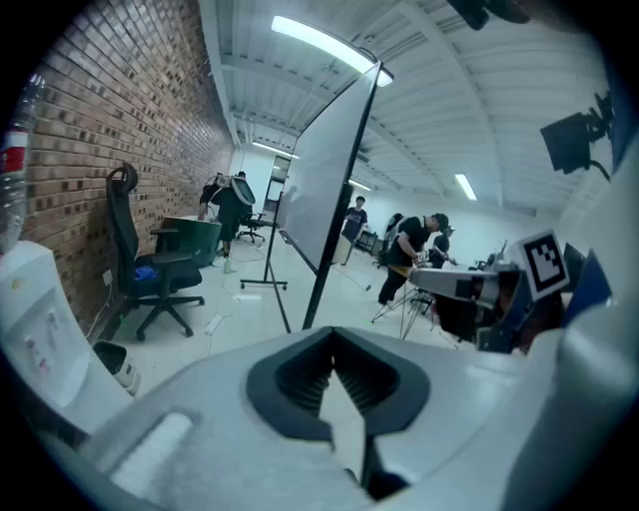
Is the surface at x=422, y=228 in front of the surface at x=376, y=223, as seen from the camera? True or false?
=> true
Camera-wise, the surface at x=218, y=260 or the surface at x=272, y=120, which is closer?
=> surface at x=218, y=260
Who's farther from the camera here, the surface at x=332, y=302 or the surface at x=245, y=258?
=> surface at x=245, y=258
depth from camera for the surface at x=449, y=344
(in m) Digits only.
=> 1.37
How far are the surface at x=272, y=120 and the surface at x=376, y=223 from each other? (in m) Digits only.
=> 3.94
